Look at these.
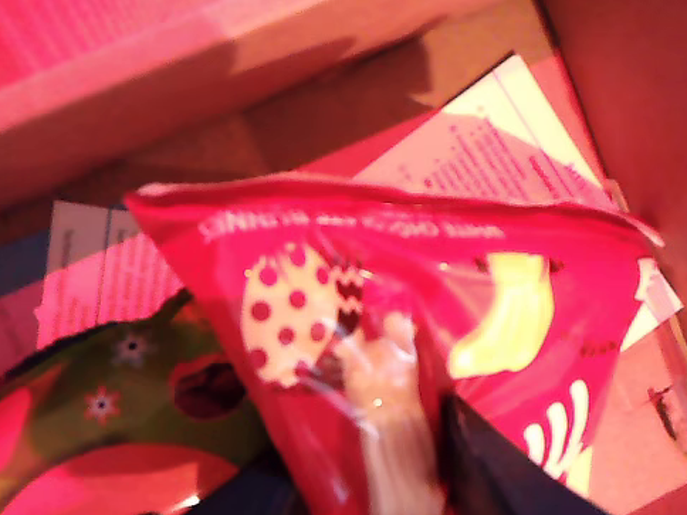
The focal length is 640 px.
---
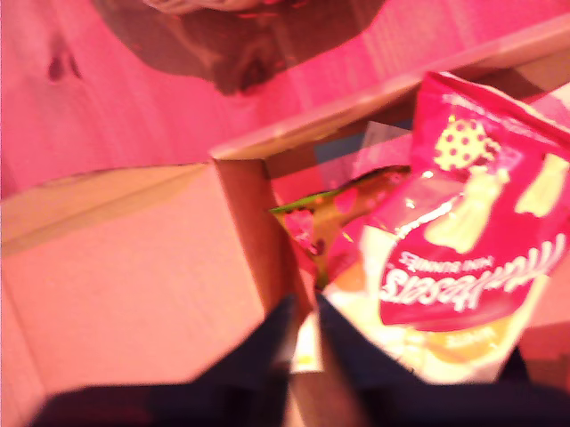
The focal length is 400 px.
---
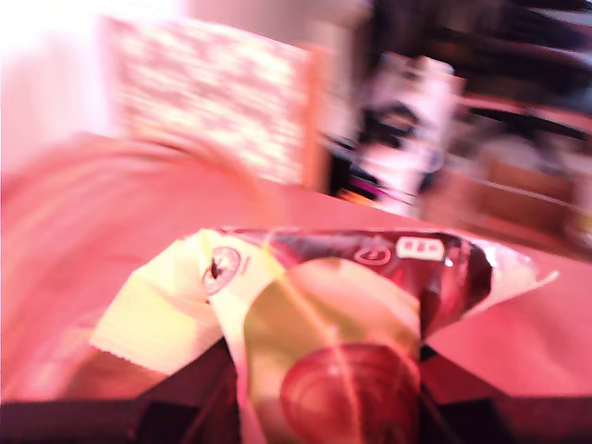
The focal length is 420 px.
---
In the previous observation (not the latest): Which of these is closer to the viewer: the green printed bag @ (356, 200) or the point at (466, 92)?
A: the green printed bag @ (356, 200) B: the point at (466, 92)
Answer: B
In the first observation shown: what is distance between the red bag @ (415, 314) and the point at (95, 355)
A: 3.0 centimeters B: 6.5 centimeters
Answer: B
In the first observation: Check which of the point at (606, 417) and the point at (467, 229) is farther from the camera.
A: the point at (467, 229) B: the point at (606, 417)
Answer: B
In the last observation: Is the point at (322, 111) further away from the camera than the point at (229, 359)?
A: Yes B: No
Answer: A
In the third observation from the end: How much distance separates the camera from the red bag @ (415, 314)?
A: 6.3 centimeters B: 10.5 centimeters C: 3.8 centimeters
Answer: B
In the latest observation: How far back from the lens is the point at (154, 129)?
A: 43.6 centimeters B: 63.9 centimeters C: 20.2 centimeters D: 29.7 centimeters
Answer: B
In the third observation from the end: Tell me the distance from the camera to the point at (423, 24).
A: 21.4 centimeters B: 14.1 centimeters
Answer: B
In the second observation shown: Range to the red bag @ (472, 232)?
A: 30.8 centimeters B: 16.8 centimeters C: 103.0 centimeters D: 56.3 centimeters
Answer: B
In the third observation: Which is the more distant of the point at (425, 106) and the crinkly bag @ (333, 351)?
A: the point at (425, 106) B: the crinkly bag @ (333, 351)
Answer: A
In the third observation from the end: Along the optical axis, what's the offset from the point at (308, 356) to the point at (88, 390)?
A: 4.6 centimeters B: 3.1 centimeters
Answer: B
